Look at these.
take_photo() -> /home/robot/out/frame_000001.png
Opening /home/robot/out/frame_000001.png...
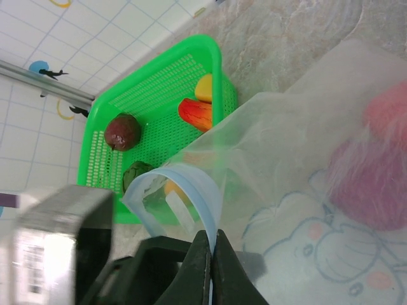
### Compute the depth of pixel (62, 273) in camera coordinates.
about 3.9 in

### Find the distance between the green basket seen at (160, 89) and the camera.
about 18.2 in

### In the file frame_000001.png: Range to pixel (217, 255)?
about 2.8 in

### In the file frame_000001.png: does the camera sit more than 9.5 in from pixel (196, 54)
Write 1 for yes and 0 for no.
1

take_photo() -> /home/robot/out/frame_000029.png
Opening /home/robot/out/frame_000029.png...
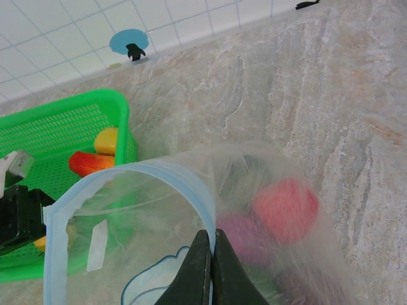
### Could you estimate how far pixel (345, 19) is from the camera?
about 17.8 in

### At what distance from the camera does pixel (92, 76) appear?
about 23.8 in

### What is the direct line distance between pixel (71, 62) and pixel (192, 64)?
about 12.0 in

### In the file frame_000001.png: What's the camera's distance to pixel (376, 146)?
about 9.8 in

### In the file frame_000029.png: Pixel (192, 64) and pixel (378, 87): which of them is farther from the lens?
pixel (192, 64)

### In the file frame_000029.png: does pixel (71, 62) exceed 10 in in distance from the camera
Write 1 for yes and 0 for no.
1

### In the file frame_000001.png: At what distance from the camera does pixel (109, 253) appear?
about 5.5 in

